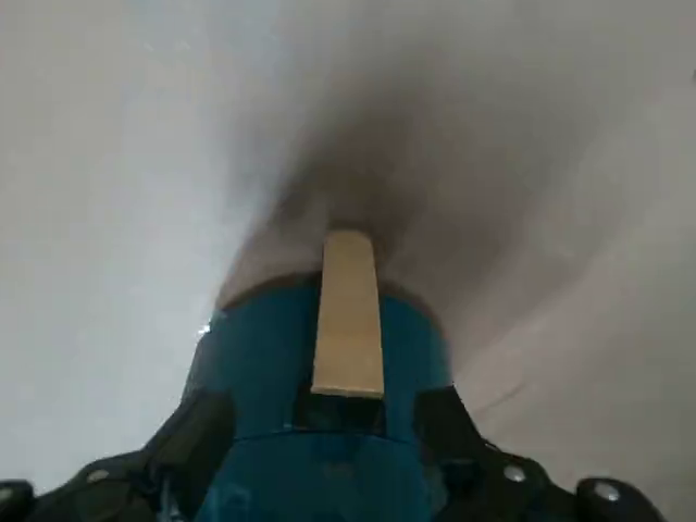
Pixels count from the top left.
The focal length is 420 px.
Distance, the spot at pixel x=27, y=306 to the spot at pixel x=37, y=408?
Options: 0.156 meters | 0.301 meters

0.156 meters

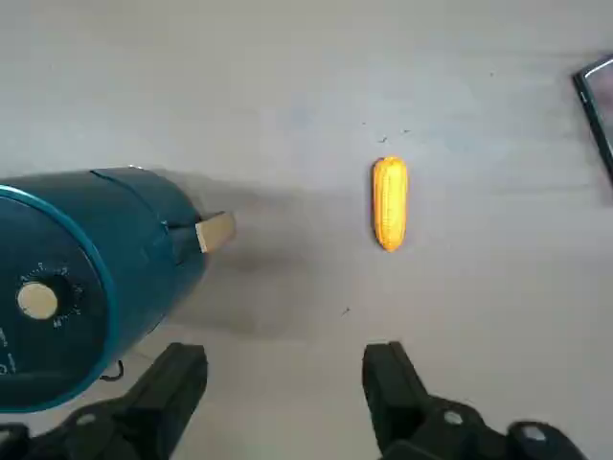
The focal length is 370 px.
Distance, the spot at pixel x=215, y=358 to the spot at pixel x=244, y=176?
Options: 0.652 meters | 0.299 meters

0.299 meters

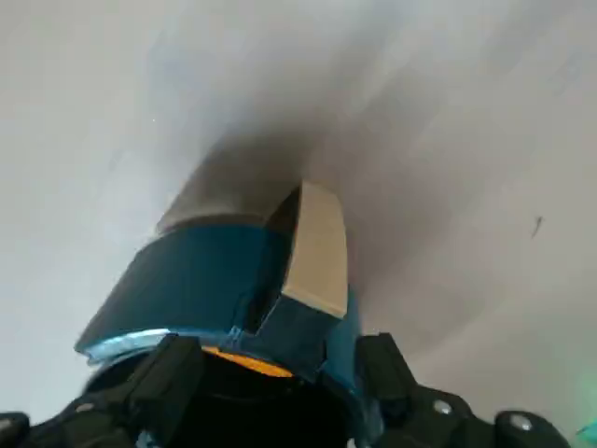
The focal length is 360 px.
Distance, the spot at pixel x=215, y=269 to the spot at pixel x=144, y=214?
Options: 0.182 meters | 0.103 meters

0.103 meters

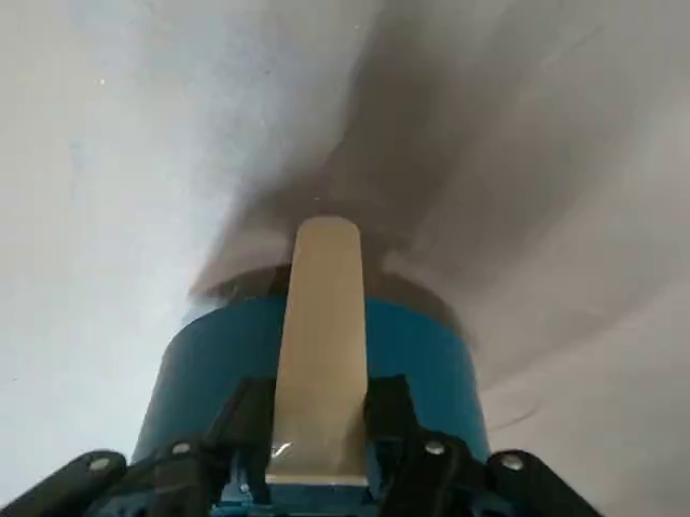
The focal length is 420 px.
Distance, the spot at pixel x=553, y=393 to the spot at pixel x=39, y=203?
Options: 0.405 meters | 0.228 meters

0.405 meters

